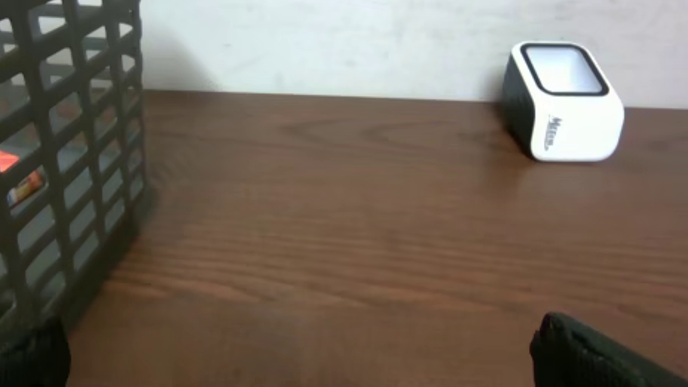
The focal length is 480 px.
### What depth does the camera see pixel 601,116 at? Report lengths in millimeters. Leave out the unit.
481

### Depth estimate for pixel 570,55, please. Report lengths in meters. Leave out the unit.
0.525

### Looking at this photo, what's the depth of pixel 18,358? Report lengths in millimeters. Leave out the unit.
79

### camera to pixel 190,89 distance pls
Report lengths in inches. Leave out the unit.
24.0

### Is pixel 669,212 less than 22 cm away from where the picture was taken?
No.

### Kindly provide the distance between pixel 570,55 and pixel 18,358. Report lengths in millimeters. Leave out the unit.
562

